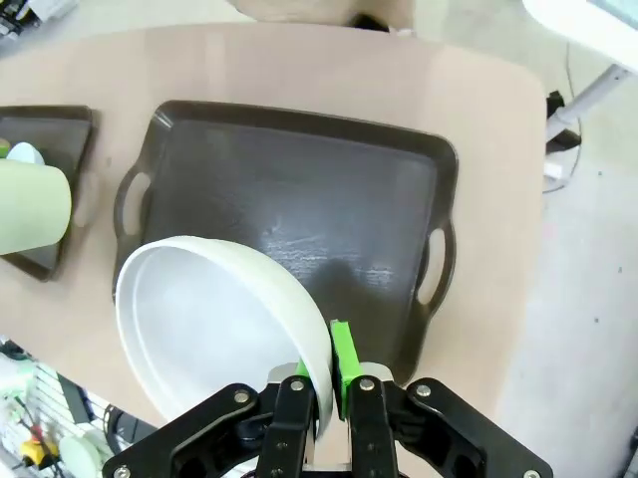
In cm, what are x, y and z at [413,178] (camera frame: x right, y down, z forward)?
(10.2, -7.7, 40.1)

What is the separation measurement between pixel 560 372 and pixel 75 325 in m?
1.567

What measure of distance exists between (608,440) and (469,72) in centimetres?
172.6

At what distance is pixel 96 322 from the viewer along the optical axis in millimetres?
453

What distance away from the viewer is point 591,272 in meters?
1.180

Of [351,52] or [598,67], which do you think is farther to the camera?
[598,67]

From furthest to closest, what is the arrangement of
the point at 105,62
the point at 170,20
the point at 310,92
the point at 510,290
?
the point at 170,20 → the point at 105,62 → the point at 310,92 → the point at 510,290

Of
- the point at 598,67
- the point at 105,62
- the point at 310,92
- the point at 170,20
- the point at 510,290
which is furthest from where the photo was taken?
the point at 170,20

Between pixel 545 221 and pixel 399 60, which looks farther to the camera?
pixel 545 221

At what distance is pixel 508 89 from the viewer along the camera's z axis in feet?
1.277

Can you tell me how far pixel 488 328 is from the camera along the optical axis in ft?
1.258

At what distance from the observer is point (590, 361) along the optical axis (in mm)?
1159

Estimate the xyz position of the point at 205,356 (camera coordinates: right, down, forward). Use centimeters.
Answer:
(-6.1, 5.7, 17.6)

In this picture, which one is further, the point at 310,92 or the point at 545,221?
the point at 545,221

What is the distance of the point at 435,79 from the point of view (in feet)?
1.319

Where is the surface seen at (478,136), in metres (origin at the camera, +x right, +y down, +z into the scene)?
(0.184, -0.131, 0.393)

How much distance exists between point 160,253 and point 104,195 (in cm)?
40.7

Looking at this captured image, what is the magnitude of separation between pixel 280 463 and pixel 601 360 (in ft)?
5.413

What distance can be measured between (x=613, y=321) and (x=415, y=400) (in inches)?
63.33

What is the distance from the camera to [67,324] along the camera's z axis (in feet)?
1.517

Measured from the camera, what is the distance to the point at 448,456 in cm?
8.9

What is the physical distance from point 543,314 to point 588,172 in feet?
2.019

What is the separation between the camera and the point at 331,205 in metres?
0.410
